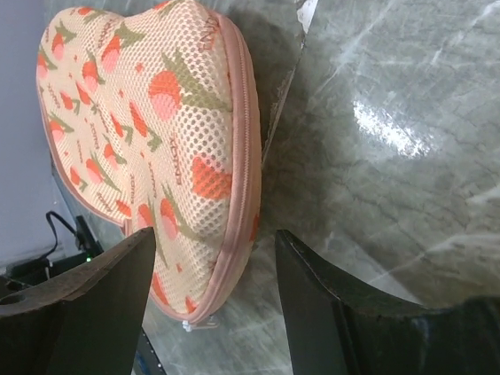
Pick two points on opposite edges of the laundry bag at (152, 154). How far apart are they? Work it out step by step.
Real size ~ 17.1 cm
Endpoints: (140, 14), (167, 313)
Size in pixels = sqrt((167 - 140)**2 + (313 - 14)**2) = 300 px
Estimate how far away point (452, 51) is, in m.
0.106
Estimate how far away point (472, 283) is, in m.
0.116
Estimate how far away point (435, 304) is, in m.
0.127
